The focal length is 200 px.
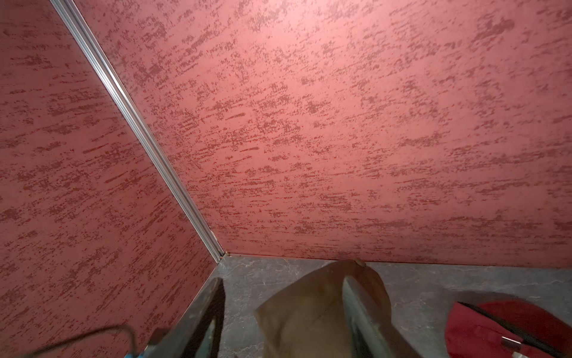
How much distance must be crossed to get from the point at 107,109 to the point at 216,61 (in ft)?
1.282

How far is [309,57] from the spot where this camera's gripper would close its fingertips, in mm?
387

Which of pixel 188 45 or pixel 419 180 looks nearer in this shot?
pixel 419 180

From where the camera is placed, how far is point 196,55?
46.2cm

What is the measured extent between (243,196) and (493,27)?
615 millimetres

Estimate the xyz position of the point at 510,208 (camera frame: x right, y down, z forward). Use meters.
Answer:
(0.438, 0.059, 0.385)

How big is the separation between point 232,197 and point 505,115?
649 mm

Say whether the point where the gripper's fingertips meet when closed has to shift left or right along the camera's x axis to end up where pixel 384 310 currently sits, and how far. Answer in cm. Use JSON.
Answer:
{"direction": "right", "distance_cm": 12.1}

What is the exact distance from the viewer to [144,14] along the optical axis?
460mm

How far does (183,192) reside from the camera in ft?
2.428

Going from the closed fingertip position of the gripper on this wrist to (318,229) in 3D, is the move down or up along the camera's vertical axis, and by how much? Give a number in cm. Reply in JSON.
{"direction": "down", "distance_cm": 10.0}

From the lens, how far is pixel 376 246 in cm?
54.9

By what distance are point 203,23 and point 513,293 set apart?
819 mm

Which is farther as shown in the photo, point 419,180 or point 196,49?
point 196,49

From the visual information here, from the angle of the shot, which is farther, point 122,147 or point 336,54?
point 122,147

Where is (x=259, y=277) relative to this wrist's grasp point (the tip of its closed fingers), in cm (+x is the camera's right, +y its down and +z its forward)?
(-7.6, 26.5, 57.2)

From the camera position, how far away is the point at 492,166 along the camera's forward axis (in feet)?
1.189

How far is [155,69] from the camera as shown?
52.6 cm

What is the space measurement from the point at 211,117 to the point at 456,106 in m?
0.524

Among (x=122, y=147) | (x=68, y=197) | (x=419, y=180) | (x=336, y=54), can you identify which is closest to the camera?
(x=336, y=54)

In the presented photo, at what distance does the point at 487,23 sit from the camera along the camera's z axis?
0.924ft

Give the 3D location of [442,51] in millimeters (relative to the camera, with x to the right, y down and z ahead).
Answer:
(249, -179, 312)

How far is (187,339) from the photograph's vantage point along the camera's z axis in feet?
0.200

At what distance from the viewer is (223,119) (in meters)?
0.525

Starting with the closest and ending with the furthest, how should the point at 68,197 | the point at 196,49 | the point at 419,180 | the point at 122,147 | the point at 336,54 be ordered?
1. the point at 336,54
2. the point at 419,180
3. the point at 196,49
4. the point at 68,197
5. the point at 122,147

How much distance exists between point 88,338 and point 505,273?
98.5cm

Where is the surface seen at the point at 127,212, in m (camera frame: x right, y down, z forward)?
(-0.463, 0.104, 0.601)
